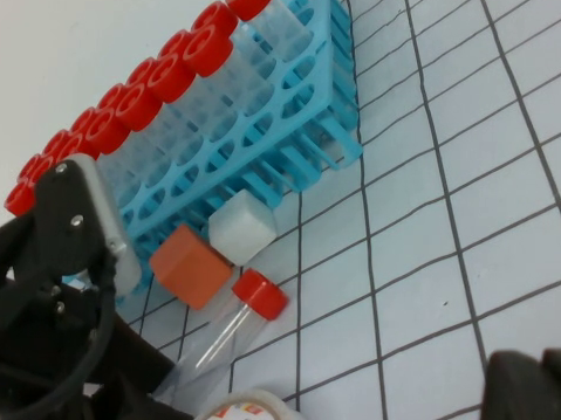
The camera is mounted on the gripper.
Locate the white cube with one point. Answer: (x=241, y=232)
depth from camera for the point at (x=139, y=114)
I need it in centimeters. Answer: Roughly 46.1 cm from the viewpoint.
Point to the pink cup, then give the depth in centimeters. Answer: I'd need a view that shows the pink cup, and this one doesn't.
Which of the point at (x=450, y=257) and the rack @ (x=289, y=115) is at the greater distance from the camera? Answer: The more distant is the rack @ (x=289, y=115).
